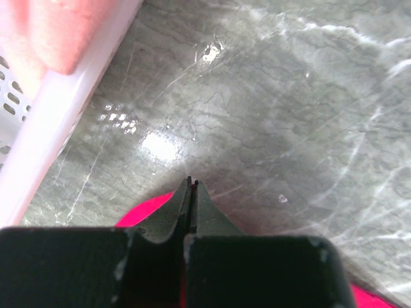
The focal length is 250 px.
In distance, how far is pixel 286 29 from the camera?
16.0cm

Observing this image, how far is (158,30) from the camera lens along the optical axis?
0.543ft

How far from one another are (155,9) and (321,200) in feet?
0.60

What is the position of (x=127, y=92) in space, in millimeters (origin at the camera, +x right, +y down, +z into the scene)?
(-55, -45, 180)

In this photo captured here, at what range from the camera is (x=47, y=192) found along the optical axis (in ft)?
0.69

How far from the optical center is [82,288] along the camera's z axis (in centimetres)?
2.9

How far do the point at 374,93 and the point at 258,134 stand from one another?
0.08m

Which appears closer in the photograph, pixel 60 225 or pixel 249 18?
pixel 249 18

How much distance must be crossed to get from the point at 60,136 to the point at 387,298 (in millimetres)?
281

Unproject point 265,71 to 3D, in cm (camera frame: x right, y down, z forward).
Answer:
(4.1, -5.7, 16.8)

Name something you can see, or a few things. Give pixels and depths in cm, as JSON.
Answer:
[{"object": "pinkish-red t-shirt", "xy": [142, 208], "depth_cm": 19.9}]

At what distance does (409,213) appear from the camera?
192 millimetres

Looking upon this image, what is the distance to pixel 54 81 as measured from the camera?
0.07 m

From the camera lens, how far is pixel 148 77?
0.18 m

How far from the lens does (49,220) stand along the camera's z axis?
0.722 feet

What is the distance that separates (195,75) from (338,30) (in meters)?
0.10

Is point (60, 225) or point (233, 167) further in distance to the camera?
point (60, 225)

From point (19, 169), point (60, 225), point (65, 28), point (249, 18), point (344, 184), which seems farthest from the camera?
point (60, 225)
